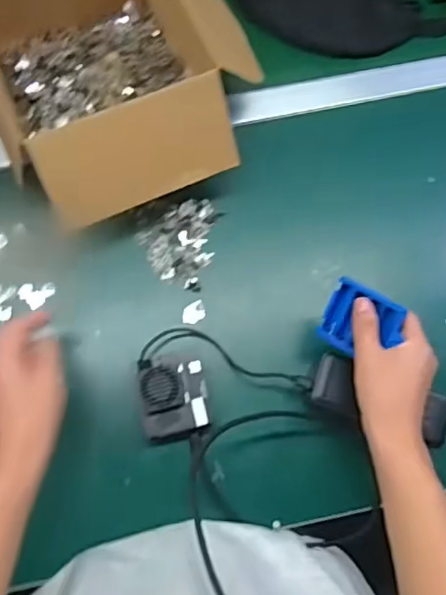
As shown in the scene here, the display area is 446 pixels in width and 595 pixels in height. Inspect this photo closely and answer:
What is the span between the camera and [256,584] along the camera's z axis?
418mm

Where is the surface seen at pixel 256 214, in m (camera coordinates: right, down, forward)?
(0.038, -0.099, 0.661)

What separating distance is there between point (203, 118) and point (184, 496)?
37.5 centimetres

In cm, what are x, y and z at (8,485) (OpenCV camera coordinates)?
(-17.3, 15.1, 45.0)

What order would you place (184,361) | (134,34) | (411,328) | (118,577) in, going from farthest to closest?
1. (134,34)
2. (184,361)
3. (411,328)
4. (118,577)

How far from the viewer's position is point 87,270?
616 mm

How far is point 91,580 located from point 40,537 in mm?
138

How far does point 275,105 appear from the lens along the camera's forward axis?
27.51 inches

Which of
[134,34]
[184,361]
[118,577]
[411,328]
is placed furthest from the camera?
[134,34]

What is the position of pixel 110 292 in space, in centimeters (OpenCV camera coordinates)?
(-12.6, -0.6, 61.8)

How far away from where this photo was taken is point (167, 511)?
0.556 m

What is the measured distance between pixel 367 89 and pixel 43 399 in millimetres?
541

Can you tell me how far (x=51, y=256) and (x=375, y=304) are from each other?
347mm

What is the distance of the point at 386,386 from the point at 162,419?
21.3 cm

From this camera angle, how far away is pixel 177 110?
544 millimetres

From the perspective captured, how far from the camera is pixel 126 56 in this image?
67.6cm

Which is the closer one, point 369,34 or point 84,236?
point 84,236

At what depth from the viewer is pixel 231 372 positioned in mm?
597

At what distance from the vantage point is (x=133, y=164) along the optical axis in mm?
552

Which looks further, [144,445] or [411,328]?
[144,445]

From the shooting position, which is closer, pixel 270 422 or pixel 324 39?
pixel 270 422

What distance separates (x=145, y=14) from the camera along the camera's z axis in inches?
27.23

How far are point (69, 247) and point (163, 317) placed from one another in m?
0.132
